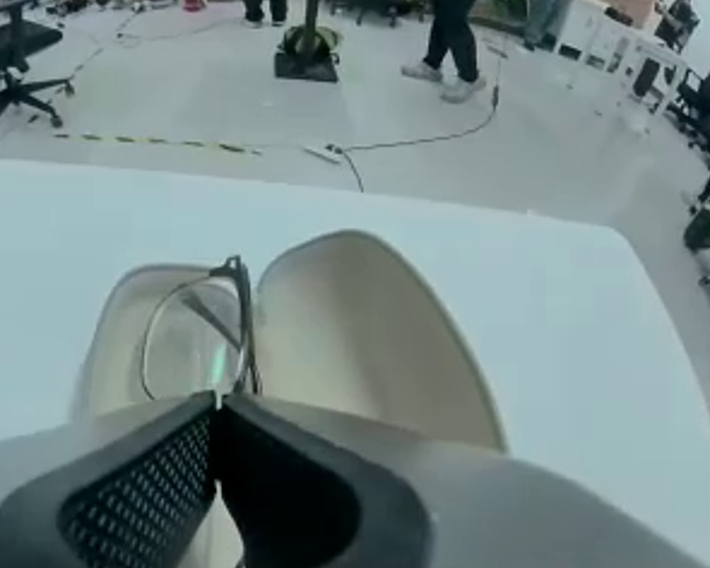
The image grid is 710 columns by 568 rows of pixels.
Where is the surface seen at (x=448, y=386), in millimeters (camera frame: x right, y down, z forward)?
(38, 41, 155)

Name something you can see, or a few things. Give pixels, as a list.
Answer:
- glasses [198,314]

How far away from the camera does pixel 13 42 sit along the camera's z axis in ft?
2.905

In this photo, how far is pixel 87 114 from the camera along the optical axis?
54.74 inches

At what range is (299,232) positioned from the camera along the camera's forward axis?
0.811 ft

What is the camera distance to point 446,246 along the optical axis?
27.7cm

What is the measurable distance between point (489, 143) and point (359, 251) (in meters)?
2.208

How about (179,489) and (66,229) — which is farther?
(66,229)

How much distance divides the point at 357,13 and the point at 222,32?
164.4 cm

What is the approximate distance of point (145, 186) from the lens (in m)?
0.231

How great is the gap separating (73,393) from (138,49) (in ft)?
9.328

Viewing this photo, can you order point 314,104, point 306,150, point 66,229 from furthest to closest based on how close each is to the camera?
point 314,104 > point 306,150 > point 66,229

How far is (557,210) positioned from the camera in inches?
72.55

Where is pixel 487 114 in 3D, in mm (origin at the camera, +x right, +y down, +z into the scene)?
(925, -1061, 2350)

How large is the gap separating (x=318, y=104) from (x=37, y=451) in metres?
2.128

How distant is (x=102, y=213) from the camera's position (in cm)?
20.7

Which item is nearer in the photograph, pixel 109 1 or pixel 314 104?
pixel 314 104

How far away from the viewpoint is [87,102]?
4.768 ft
